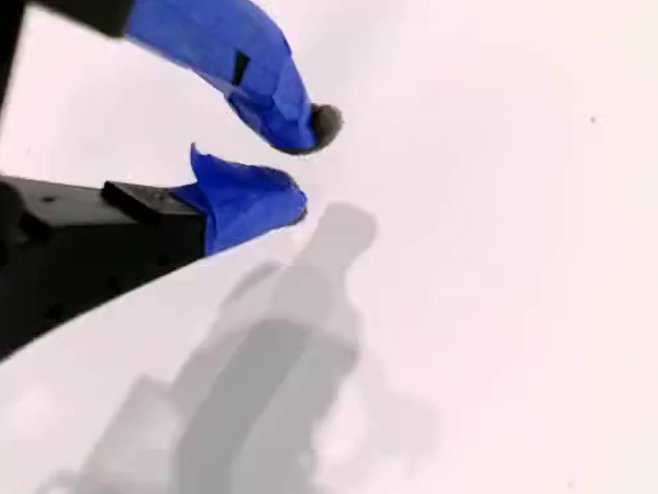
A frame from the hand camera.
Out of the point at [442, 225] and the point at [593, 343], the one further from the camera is the point at [442, 225].
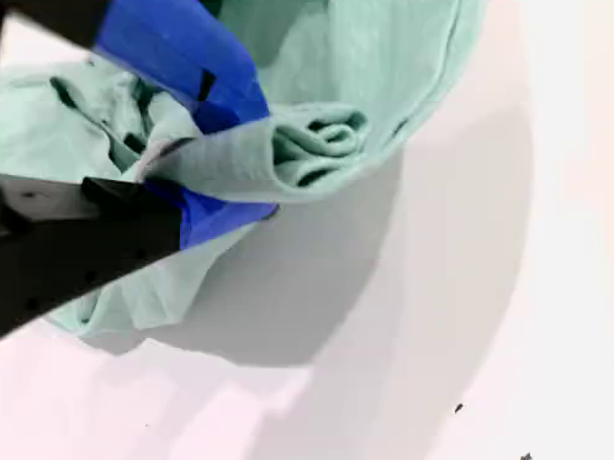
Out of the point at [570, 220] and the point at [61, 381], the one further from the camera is the point at [61, 381].
